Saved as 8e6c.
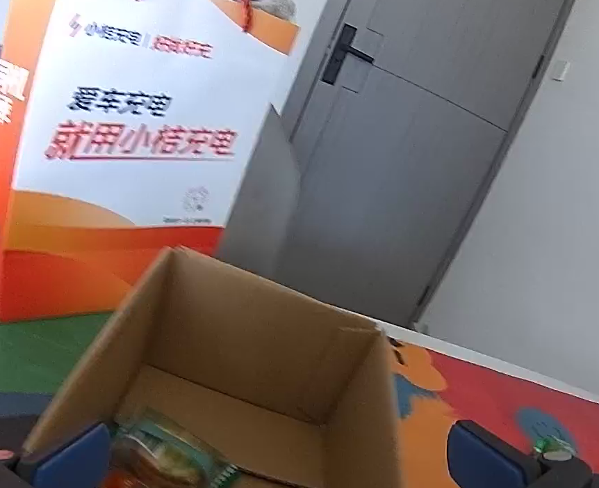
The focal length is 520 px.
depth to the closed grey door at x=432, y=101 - 1.9 m
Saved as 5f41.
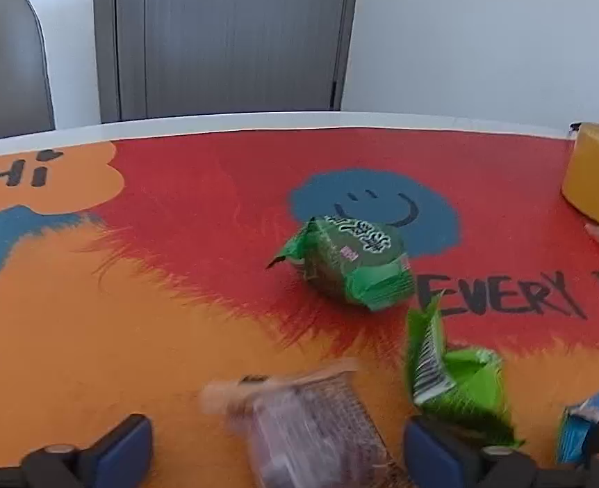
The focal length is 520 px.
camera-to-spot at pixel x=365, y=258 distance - 0.2 m
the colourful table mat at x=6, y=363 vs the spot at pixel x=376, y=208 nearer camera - The colourful table mat at x=6, y=363
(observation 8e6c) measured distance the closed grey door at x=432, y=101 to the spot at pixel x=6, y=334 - 1.8 m
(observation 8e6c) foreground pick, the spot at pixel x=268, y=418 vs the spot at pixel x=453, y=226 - The spot at pixel x=268, y=418
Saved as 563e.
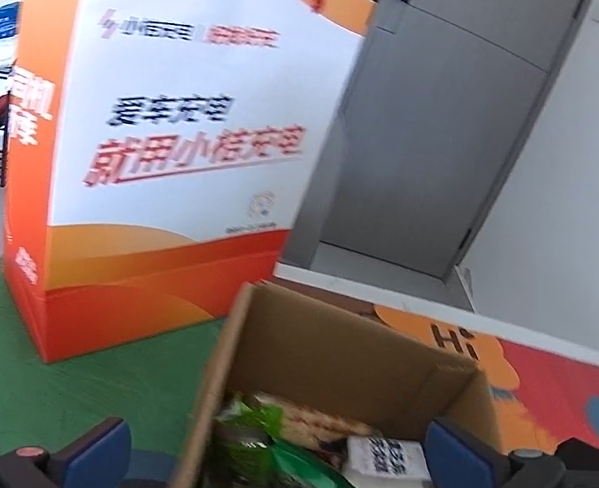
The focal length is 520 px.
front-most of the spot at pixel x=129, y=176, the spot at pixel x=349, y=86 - The spot at pixel x=129, y=176
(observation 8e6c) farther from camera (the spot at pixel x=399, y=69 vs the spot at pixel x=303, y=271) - The spot at pixel x=303, y=271
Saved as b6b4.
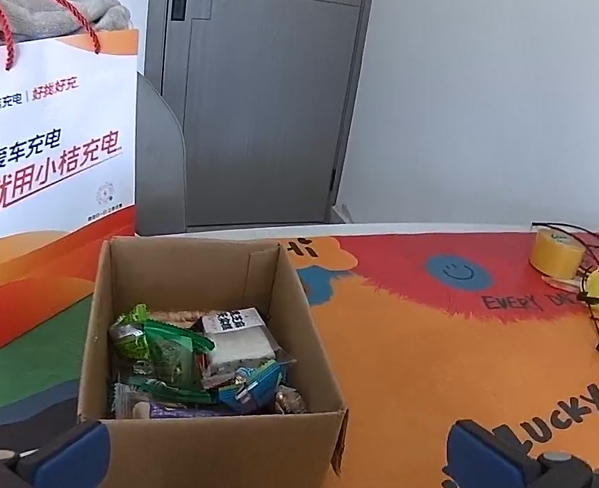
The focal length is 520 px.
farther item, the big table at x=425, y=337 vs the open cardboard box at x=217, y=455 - The big table
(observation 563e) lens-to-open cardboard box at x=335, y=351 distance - 0.3 m
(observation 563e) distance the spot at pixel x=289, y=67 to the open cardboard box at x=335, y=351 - 0.2 m
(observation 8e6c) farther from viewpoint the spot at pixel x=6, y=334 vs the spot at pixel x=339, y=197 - The spot at pixel x=339, y=197
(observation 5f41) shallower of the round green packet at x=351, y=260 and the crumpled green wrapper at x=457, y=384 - The crumpled green wrapper
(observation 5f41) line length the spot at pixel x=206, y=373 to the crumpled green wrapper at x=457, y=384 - 0.1 m
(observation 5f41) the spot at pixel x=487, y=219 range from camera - 0.3 m
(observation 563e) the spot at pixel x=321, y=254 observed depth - 2.0 m
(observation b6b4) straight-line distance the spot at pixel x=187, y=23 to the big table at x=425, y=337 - 1.7 m
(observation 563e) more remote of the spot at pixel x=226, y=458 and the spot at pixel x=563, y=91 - The spot at pixel x=563, y=91
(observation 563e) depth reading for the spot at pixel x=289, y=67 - 0.3 m
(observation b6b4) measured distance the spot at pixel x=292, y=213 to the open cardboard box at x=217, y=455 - 2.1 m
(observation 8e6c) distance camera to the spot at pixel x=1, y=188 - 0.3 m
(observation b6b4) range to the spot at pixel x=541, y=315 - 0.6 m
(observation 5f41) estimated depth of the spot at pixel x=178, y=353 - 0.2 m
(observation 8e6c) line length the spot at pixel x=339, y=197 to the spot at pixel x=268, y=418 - 1.7 m
